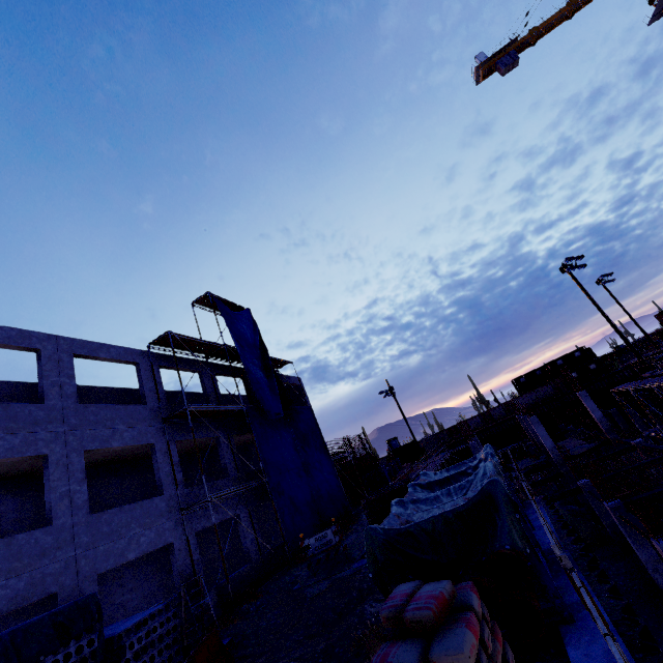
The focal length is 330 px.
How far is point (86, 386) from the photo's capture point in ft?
57.0

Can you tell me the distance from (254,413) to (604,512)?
68.8 feet

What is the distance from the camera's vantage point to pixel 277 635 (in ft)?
27.0

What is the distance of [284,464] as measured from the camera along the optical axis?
1888 centimetres

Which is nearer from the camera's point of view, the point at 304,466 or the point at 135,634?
the point at 135,634

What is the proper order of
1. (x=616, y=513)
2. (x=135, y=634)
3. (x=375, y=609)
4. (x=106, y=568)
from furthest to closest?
(x=616, y=513), (x=106, y=568), (x=135, y=634), (x=375, y=609)

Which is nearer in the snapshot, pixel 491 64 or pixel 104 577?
pixel 104 577

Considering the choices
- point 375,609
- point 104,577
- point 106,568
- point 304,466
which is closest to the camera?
point 375,609

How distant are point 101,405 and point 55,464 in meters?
2.74

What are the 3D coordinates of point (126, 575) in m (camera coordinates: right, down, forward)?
(-9.05, 10.79, 14.66)

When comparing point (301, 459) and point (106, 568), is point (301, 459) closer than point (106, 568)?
No

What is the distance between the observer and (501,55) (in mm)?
50250

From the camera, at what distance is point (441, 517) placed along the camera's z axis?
204 inches

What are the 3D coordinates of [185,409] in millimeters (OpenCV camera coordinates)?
(-6716, 3609, 15297)

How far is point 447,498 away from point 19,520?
1583cm

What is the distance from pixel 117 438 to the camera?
13.2 meters

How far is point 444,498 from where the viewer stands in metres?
6.62

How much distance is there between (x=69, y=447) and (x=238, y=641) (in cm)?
838

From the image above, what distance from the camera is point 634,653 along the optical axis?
360 centimetres

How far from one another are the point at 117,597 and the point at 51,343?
11.0m

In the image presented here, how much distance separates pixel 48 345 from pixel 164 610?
10.4 meters

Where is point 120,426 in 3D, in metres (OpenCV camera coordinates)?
(-8.64, 3.88, 13.59)

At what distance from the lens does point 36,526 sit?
1291 centimetres
